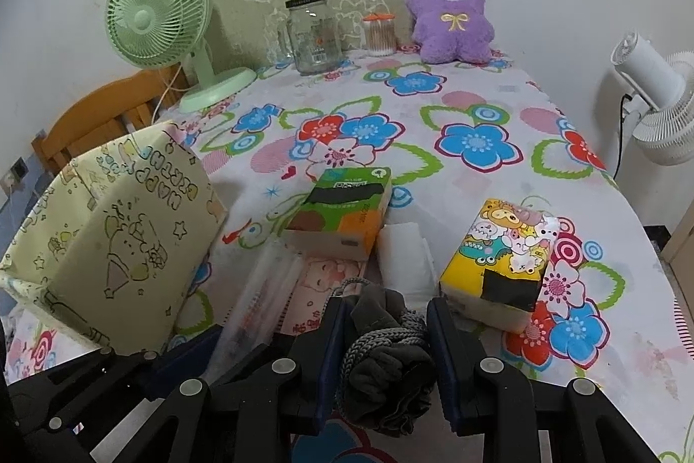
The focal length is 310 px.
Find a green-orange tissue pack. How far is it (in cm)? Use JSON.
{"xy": [343, 211], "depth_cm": 18.9}
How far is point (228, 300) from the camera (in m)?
0.185
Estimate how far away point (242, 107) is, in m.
0.419
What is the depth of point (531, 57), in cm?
54.4
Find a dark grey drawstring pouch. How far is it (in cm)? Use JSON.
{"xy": [383, 366], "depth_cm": 9.0}
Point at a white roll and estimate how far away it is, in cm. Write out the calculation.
Location: (406, 256)
Opposite edges: (381, 274), (433, 264)
Size in the image = sqrt((433 - 381)**2 + (274 - 264)**2) = 53 px
Actual size ~ 3.0 cm
Distance = focal length * actual size / size in the image = 310 * 3.0 / 53 = 17.5 cm
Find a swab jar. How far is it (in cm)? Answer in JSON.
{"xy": [381, 35], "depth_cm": 47.2}
